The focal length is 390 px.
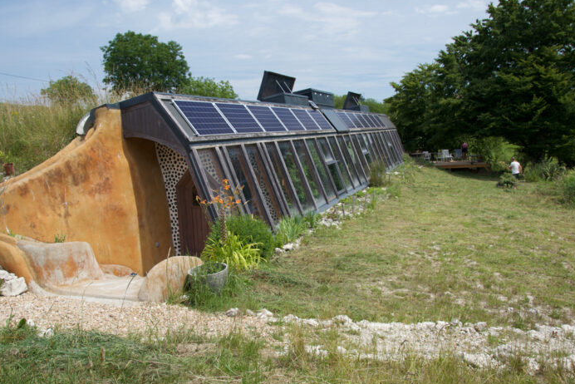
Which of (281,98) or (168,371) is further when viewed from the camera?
(281,98)

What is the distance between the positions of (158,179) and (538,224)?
9.14 m

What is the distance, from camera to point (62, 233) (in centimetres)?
707

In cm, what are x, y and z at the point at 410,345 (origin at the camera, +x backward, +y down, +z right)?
(-353, 141, 113)

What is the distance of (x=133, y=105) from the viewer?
775 cm

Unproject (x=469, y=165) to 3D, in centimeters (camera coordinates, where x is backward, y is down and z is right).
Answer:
(-2234, -151, 1051)

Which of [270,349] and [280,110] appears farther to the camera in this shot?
[280,110]

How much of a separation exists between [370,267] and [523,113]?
18.0 metres

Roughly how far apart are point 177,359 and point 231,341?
593mm

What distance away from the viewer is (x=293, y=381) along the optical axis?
2862mm

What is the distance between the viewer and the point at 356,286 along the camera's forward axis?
569cm

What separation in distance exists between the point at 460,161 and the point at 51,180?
73.1ft

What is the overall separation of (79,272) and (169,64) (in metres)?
42.8

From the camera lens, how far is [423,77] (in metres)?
29.6

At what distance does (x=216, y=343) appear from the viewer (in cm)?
341

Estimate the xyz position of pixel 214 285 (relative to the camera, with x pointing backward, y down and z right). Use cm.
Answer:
(-501, 122, -94)

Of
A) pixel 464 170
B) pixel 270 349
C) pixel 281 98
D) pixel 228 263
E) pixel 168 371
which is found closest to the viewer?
pixel 168 371

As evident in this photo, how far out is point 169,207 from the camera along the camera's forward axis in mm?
8966

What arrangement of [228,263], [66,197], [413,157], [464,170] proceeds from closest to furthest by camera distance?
1. [228,263]
2. [66,197]
3. [464,170]
4. [413,157]

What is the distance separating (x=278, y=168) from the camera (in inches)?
361

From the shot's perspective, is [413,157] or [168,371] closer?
[168,371]

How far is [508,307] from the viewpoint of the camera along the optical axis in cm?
489

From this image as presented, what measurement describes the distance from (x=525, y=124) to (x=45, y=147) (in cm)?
2112
